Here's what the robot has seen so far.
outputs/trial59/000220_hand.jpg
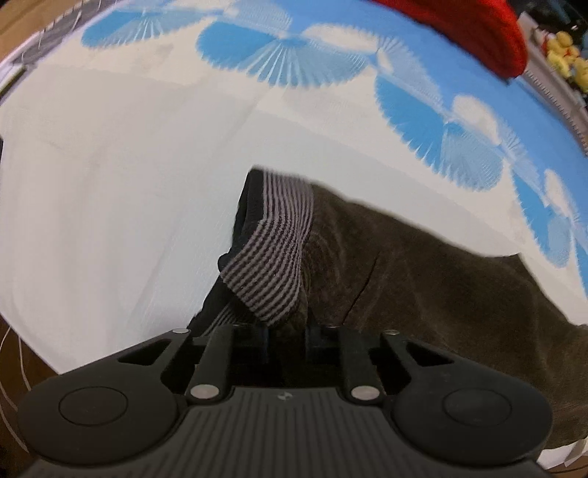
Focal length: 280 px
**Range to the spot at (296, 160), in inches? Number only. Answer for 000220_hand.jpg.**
10.7

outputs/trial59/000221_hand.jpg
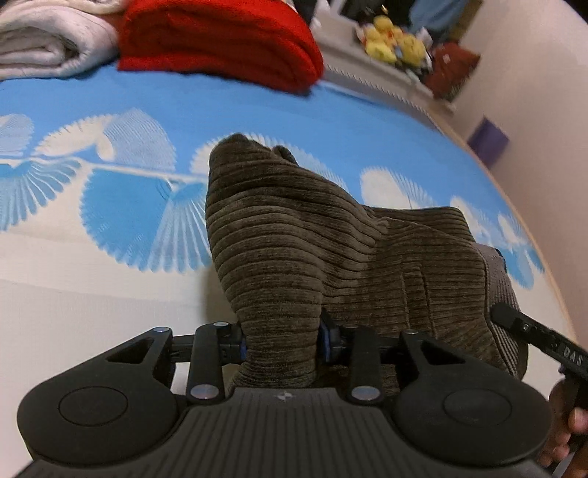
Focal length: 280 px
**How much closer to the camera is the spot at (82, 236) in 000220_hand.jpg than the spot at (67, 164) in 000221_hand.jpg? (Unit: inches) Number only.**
3.5

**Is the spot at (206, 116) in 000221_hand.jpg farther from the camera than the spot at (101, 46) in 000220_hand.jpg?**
yes

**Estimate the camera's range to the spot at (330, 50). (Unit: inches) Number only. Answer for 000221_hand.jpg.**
38.9

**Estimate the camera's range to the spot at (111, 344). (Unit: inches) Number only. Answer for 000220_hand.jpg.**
7.3

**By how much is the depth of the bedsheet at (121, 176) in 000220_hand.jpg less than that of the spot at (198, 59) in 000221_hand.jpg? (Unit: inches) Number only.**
12.8

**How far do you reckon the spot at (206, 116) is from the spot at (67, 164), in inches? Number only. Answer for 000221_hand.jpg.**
11.1

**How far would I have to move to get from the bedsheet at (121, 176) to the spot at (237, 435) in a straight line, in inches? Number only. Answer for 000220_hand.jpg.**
10.4

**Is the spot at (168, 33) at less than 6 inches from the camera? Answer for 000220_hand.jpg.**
no

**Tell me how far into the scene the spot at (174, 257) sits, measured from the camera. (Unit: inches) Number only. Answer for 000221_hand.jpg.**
11.3

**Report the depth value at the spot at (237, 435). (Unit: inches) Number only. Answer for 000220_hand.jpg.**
1.8

